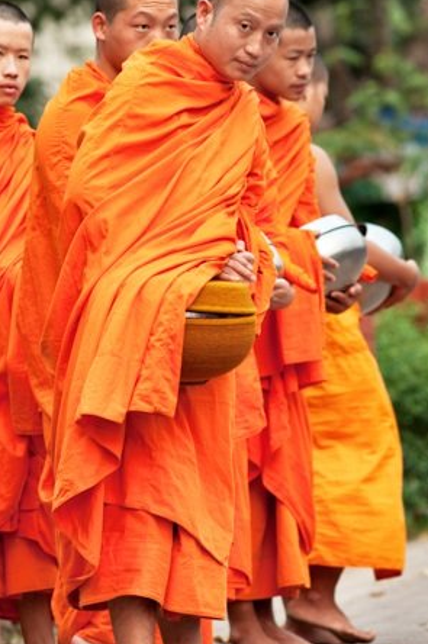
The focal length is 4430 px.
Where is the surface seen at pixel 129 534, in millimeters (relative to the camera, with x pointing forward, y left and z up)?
(11457, 217, -549)

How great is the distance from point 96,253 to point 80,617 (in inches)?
43.2

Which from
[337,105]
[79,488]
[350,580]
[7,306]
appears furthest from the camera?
[337,105]

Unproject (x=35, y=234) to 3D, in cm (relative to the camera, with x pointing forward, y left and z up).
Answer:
(1294, 52, 26)

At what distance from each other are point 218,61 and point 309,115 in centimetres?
431

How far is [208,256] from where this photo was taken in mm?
11531

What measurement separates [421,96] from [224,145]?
20828 millimetres

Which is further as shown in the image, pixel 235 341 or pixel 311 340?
pixel 311 340

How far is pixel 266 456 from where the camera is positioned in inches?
570

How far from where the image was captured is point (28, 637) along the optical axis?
13692 mm

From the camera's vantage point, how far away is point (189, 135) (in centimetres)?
1183

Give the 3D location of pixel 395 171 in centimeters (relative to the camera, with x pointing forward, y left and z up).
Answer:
(3269, -134, 111)

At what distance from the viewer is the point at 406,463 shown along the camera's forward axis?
22454 mm

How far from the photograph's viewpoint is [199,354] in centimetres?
1139

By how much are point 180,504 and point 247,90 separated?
133 cm

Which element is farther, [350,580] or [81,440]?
[350,580]

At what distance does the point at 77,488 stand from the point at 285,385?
3197 millimetres

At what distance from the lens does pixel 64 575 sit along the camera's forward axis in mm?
11761

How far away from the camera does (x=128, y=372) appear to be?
444 inches

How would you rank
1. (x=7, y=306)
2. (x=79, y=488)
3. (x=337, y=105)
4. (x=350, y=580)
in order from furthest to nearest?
(x=337, y=105)
(x=350, y=580)
(x=7, y=306)
(x=79, y=488)

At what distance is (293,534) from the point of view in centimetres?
1444

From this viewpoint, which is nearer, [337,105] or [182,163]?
[182,163]

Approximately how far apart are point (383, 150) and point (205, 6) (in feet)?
65.2
